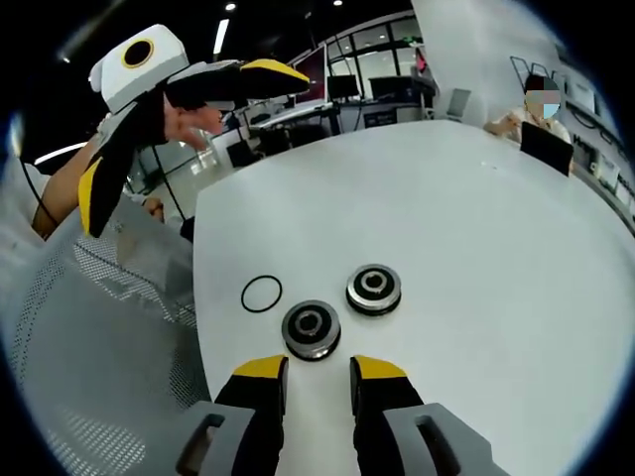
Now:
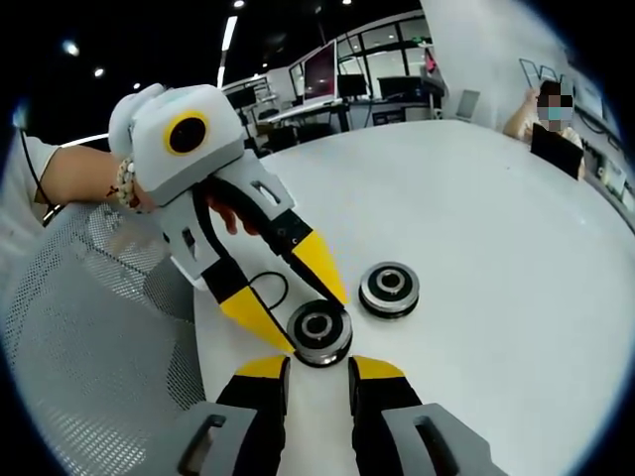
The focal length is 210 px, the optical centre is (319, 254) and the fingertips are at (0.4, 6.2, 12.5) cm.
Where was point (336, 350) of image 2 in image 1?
[327, 344]
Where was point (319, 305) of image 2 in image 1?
[311, 305]
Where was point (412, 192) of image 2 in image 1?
[399, 195]
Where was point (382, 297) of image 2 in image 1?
[367, 297]
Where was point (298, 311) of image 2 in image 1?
[291, 311]
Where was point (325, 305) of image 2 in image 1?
[316, 305]
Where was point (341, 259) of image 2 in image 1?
[330, 260]
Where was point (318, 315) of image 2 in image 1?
[310, 314]
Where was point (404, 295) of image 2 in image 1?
[387, 293]
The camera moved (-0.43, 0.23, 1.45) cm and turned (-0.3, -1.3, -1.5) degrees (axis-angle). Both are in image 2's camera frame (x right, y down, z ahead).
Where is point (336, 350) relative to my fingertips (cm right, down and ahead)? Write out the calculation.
In image 1: (327, 344)
Lens distortion: small
Without the rotation = (327, 344) rotated by (0.3, 1.3, 1.5) degrees = (329, 343)
Parallax in x = 329 - 336 = -7 px, too small to triangulate
Depth ~ 11.6 cm
Right of the camera ~ 1.0 cm
Down from the camera ~ 5.7 cm
Offset = (right, down, depth) - fingertips = (1.0, 5.7, 11.6) - (0.4, 6.2, 12.5) = (0.6, -0.5, -0.9) cm
Between the fingers? yes
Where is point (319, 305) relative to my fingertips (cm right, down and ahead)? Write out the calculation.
In image 1: (311, 305)
Lens distortion: small
Without the rotation = (311, 305) rotated by (0.3, 1.3, 1.5) degrees = (314, 304)
Parallax in x = 314 - 319 = -5 px, too small to triangulate
Depth ~ 13.7 cm
Right of the camera ~ 0.0 cm
Down from the camera ~ 3.5 cm
Offset = (right, down, depth) - fingertips = (0.0, 3.5, 13.7) - (0.4, 6.2, 12.5) = (-0.4, -2.7, 1.2) cm
Between the fingers? no
